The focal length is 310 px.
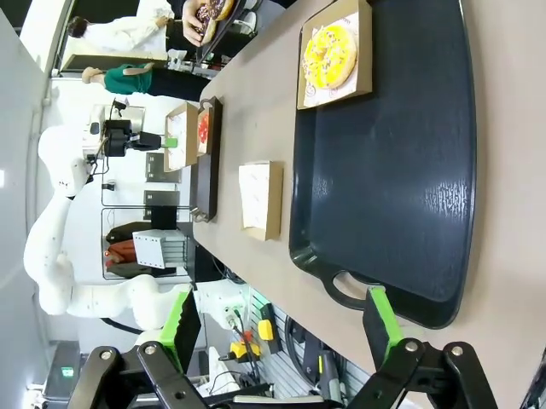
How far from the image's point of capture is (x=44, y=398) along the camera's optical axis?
2260 mm

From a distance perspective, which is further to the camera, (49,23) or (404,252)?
(49,23)

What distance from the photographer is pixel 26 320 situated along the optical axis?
2636 millimetres

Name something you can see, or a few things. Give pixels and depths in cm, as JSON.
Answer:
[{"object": "yellow donut", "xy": [330, 55], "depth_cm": 35.9}]

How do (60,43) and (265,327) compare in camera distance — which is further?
(60,43)

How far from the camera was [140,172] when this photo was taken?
3942 mm

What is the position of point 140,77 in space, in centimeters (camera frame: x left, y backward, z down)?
(121.7, -244.7, -121.6)

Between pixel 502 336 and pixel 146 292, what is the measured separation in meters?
0.986

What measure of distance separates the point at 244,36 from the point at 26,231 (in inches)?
132.28

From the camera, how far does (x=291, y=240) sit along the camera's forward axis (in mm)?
468

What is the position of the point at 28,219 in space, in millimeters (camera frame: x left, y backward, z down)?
(3132, -3057, 98)

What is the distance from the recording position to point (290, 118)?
0.529 meters

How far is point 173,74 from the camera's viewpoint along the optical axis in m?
2.655

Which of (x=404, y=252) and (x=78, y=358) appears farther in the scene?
(x=78, y=358)

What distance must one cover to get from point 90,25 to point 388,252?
2600 millimetres

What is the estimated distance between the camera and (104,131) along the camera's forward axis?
612 millimetres

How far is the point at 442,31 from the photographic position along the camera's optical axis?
0.246m

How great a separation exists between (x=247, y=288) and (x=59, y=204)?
26.02 inches
